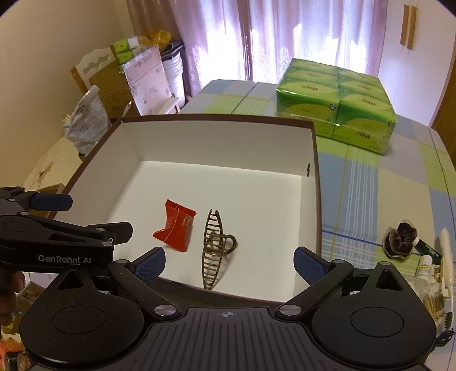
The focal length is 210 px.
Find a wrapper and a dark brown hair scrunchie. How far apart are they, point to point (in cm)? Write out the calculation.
Wrapper: pixel (175, 225), depth ≈ 30.2 cm
Dark brown hair scrunchie: pixel (399, 237), depth ≈ 23.9 cm
Offset in the image plane ≈ 33.4 cm
Depth offset = 30.2 − 23.9 = 6.3 cm
Total distance = √(offset in the image plane² + depth offset²) = √(33.4² + 6.3²) = 34.0 cm
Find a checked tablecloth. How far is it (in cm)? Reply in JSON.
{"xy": [371, 183], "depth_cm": 34.2}
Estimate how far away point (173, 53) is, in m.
1.164
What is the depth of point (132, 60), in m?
0.863
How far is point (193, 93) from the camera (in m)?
1.638
